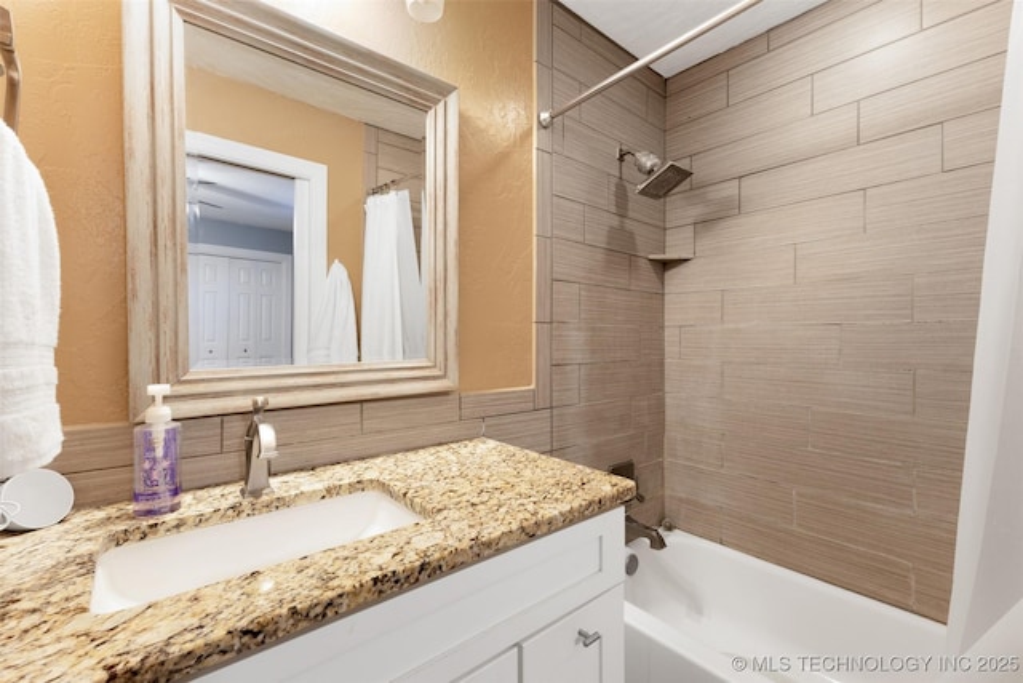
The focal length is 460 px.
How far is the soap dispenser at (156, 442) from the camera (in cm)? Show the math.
Opposite edges: (158, 383), (156, 515)
Physical span ~ 23.1 cm
Apparent span = sqrt((158 - 156)**2 + (515 - 383)**2) = 132 px
Depth = focal length * physical span / apparent span = 460 * 23.1 / 132 = 80.5 cm
